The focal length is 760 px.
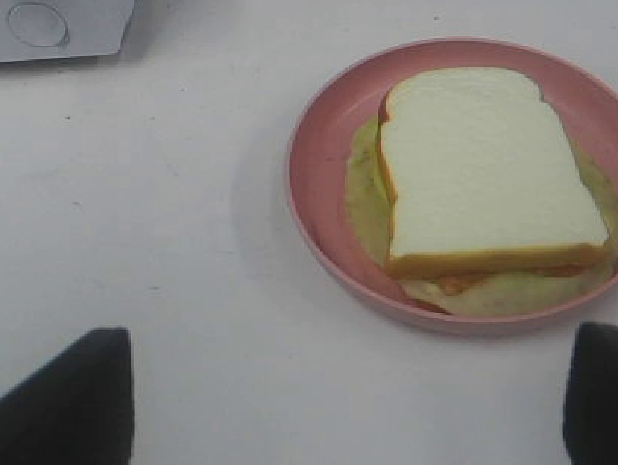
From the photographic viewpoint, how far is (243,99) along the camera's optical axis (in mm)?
507

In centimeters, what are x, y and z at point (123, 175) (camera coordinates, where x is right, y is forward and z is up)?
(-11.4, 47.5, 3.6)

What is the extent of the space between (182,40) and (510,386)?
1.101ft

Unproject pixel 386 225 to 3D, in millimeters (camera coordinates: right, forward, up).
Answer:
(41, 403, 4)

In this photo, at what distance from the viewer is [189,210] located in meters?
0.46

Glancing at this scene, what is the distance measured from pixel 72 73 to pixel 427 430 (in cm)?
34.5

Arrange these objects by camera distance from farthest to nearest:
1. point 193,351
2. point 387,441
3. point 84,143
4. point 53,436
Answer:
point 84,143, point 193,351, point 387,441, point 53,436

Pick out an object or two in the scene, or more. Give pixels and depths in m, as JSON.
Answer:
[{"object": "pink plate", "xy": [615, 128], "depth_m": 0.440}, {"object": "sandwich", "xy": [479, 173], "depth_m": 0.393}]

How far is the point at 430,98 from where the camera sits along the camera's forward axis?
42.4 cm

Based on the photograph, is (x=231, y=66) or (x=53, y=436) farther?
(x=231, y=66)

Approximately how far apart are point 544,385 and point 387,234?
10.7 centimetres

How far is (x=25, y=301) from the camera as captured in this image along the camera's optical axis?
426 mm

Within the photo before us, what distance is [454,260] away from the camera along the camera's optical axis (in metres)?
0.37

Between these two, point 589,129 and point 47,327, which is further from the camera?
point 589,129

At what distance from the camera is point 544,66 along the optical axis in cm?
46.4

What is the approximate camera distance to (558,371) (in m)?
0.38

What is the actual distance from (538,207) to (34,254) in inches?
11.05

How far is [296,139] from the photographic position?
17.24 inches
